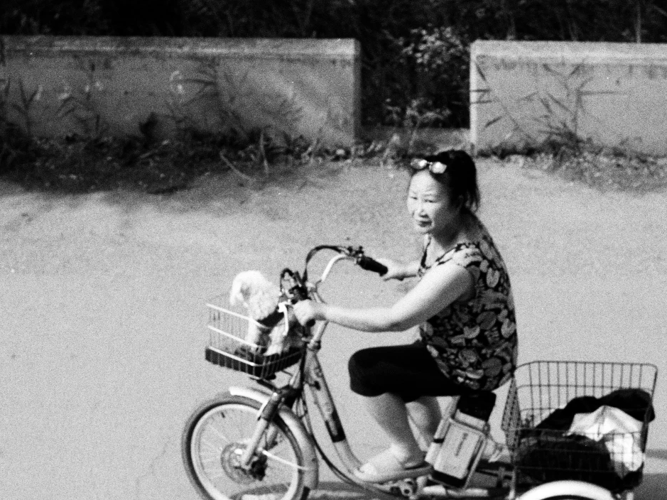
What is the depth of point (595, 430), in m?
5.805
